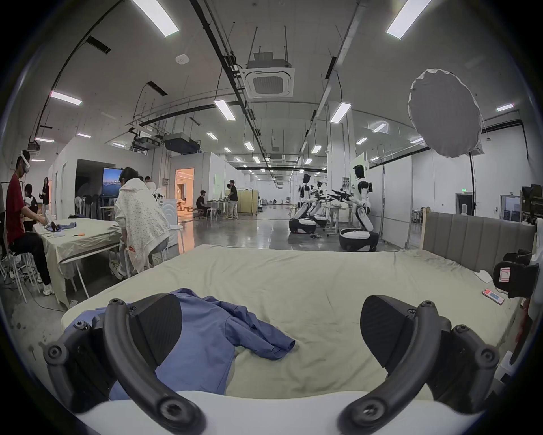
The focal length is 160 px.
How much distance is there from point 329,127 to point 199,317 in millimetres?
7450

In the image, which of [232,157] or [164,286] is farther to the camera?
[232,157]

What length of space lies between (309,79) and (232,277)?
6.479 m

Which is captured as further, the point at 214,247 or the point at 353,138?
the point at 353,138

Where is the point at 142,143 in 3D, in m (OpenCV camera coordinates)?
(-5.721, -3.289, 5.062)

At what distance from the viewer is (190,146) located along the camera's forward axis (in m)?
6.193

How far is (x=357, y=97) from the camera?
4715 millimetres

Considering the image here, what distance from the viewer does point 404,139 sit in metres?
6.302

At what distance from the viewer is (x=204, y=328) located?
1.130ft

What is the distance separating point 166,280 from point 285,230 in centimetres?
420.3

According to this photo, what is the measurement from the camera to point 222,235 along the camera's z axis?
3.875m

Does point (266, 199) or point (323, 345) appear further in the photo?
point (266, 199)

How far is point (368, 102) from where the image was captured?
4.808 metres

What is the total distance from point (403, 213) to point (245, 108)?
4.973 m

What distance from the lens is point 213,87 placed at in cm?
424.8

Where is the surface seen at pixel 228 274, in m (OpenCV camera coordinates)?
(-0.208, 0.267, 0.722)

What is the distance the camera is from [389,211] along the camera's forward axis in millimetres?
2919

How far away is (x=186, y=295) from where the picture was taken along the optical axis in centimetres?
46.9

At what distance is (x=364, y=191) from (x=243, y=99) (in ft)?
15.513

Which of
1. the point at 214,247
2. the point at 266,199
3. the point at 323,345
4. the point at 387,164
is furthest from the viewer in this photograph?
the point at 266,199

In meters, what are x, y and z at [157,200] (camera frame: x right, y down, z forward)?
(-1.776, -0.284, 2.096)

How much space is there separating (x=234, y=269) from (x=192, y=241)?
2739 millimetres

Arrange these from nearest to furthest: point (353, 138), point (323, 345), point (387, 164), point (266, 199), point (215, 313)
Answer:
point (323, 345)
point (215, 313)
point (387, 164)
point (353, 138)
point (266, 199)
